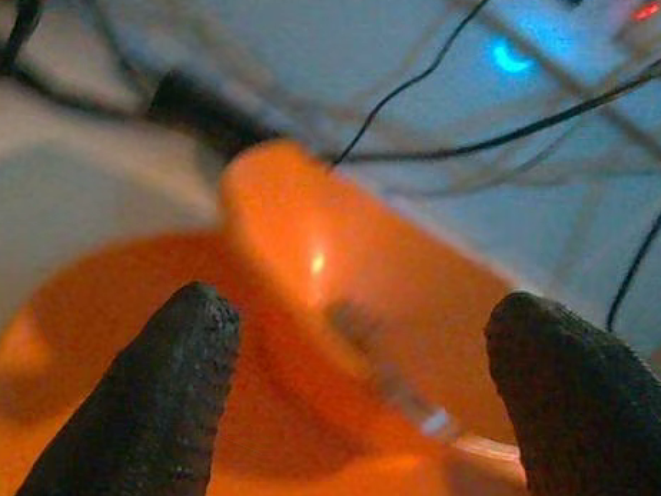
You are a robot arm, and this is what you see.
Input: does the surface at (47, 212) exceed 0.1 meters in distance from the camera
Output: Yep.
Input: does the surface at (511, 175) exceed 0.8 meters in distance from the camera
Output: Nope.
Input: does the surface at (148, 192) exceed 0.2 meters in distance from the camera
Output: Yep.
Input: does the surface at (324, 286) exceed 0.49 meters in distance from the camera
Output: Nope.
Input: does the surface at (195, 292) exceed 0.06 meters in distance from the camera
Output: Yep.
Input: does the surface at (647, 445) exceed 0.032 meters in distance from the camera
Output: Yep.
